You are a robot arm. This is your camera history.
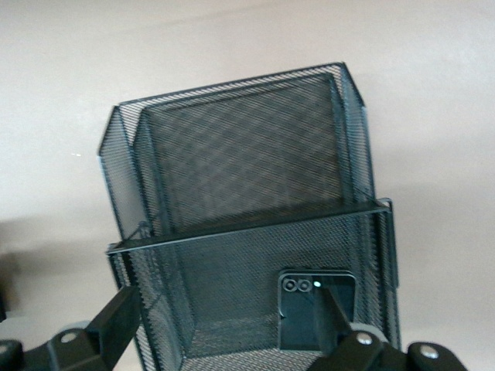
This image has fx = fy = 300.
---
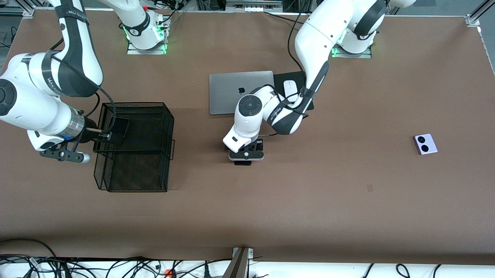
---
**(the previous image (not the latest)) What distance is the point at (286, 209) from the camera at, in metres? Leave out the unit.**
0.408

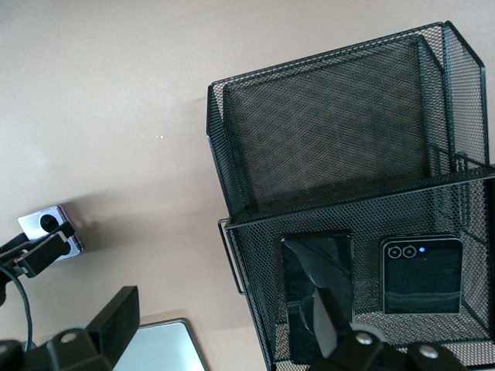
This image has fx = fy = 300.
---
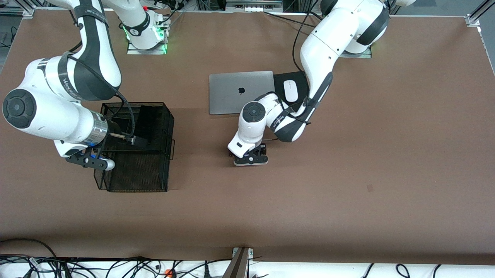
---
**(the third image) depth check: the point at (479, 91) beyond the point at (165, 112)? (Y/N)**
N

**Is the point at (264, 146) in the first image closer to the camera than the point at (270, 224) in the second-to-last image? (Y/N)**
N

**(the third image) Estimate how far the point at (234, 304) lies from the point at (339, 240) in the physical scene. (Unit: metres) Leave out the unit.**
0.264

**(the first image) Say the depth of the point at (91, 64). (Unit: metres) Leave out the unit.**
0.382

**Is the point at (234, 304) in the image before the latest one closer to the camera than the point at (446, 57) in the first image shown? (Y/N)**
N

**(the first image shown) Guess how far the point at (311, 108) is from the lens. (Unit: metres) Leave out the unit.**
0.380

